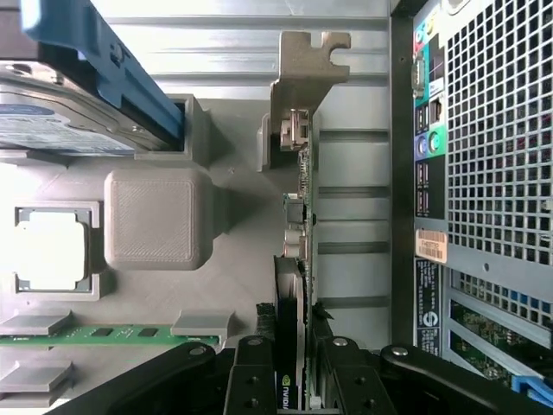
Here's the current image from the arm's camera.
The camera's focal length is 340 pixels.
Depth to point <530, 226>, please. 13.2 centimetres.
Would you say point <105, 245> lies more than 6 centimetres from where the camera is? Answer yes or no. Yes.
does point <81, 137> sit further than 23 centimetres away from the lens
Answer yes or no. No.
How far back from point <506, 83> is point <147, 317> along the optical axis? 9.4 centimetres.
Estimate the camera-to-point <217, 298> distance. 24.1 centimetres.
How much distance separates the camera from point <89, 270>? 22.4 centimetres.
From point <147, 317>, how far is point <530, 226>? 22.8 centimetres.
